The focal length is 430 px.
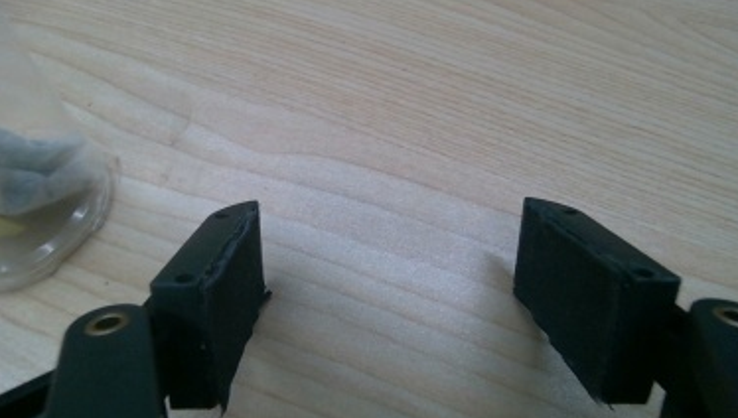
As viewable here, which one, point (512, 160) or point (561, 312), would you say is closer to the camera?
point (561, 312)

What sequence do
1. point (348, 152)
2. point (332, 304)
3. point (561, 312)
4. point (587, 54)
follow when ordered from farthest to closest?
point (587, 54) > point (348, 152) > point (332, 304) > point (561, 312)

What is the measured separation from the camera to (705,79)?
0.145 metres

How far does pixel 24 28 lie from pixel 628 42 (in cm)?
21.9

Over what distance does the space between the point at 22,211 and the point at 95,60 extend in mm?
74

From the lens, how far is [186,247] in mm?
71

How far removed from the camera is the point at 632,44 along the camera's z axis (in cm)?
15.3

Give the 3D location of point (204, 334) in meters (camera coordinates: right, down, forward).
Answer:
(-0.024, 0.018, 0.062)

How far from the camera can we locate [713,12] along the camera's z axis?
16.2 cm

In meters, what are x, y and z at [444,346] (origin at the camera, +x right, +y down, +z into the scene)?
(0.017, 0.032, 0.101)

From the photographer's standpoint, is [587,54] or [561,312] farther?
[587,54]

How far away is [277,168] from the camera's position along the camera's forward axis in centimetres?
12.3

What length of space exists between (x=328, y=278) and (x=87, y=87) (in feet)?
0.346

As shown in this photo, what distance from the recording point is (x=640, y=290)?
0.063 m

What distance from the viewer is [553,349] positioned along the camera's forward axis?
0.333ft

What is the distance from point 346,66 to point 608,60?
90 mm

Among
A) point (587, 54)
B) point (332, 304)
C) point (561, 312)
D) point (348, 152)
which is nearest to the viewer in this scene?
point (561, 312)

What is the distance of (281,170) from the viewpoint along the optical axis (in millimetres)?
123

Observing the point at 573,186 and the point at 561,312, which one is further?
the point at 573,186

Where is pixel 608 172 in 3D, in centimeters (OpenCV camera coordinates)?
(6.9, -1.1, 12.6)

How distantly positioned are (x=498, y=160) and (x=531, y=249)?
0.046 metres

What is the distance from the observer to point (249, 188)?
120 mm

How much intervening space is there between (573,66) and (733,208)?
6.3 centimetres
